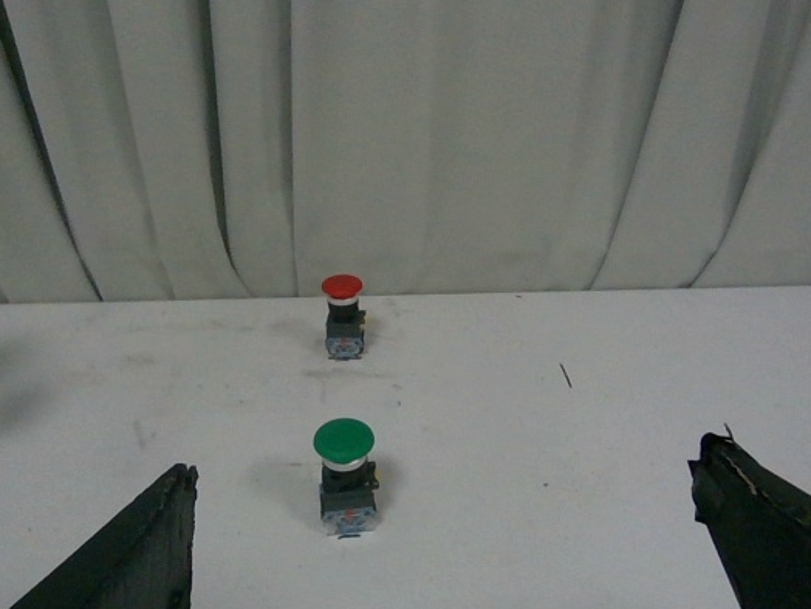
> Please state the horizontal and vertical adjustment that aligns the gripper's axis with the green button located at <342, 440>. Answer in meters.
0.027 m to the left / 0.182 m down
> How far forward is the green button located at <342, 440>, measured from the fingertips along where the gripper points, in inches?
8.7 in
